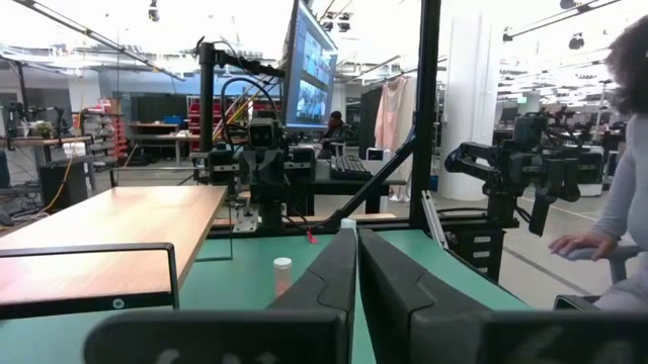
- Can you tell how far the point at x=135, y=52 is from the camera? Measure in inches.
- 176.5 in
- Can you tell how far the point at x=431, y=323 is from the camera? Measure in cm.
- 5.0 cm
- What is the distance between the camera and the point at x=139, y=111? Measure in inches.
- 176.1 in
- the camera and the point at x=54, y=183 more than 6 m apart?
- No
